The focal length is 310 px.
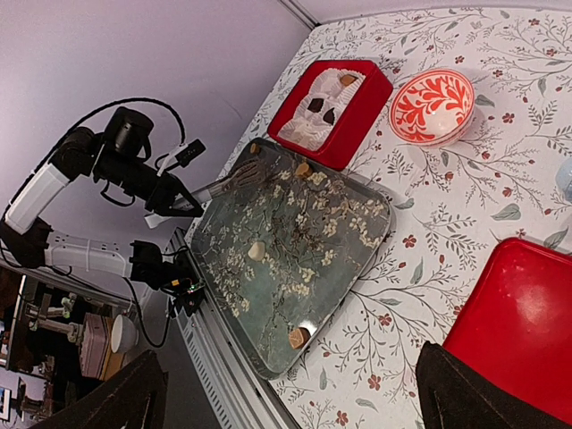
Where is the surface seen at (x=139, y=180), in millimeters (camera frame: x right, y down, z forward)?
(-246, -55, 465)

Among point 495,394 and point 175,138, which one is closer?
point 495,394

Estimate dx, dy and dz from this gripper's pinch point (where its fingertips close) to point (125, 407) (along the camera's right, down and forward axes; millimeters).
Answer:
(-47, 2, -28)

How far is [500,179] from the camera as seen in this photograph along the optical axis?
280 millimetres

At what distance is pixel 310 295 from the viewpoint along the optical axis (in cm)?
40.8

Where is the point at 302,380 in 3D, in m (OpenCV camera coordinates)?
(0.020, 0.221, 0.365)

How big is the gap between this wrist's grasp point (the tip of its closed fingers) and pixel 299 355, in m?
0.306

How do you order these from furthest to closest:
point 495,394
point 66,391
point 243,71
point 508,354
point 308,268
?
1. point 66,391
2. point 243,71
3. point 308,268
4. point 508,354
5. point 495,394

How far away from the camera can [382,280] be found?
0.347 m

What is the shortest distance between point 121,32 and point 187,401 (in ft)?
2.779

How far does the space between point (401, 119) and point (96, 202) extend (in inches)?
29.78

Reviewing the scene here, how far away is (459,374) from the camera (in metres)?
0.067

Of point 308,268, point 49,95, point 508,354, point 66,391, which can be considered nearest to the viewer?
point 508,354

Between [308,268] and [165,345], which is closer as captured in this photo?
[308,268]

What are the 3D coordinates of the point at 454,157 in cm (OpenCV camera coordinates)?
(20.5, -6.9, 33.4)

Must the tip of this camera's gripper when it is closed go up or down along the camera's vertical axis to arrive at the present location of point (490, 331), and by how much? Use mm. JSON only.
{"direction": "down", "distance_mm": 60}

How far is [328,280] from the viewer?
0.399 m

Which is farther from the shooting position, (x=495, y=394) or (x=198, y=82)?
(x=198, y=82)

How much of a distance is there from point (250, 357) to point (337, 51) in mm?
641

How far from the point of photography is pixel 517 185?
26.3 cm

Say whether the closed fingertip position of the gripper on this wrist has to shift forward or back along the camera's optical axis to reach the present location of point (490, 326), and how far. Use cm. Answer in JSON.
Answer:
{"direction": "forward", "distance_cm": 14.1}

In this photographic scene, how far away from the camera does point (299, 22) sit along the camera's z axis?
79.1 cm

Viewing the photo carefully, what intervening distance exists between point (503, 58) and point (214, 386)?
2.301ft

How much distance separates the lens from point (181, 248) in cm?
76.2

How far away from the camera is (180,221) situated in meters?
0.855

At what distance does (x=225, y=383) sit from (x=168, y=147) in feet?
1.939

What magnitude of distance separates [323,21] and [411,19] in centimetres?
34.2
